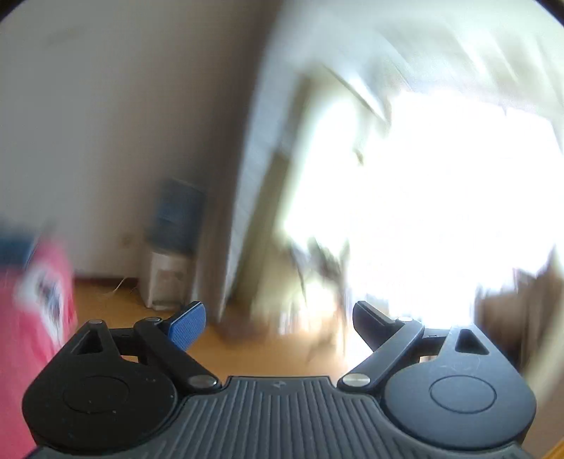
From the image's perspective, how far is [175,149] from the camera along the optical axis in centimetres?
58.7

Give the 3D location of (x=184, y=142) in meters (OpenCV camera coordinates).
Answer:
(-0.236, -0.247, 0.591)

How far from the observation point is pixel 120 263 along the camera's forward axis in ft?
1.802

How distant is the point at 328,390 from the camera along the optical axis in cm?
5.4

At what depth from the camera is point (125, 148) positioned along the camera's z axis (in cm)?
53.2

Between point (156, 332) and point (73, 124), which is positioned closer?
point (156, 332)

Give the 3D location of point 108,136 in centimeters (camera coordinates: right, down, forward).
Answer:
(-41.4, -25.6, 50.2)

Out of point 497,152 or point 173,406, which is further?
point 497,152

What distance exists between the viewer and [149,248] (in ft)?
1.812

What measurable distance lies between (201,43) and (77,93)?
340 millimetres

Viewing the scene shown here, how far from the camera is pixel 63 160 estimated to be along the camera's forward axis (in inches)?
18.23

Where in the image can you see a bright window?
[440, 194]

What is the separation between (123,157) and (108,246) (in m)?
0.230

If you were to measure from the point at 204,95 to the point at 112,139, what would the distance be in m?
0.254

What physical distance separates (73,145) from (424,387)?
0.731m

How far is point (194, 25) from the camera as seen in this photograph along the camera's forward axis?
19.14 inches

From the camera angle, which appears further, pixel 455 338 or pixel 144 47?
pixel 144 47

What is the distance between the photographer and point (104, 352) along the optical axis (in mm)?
60
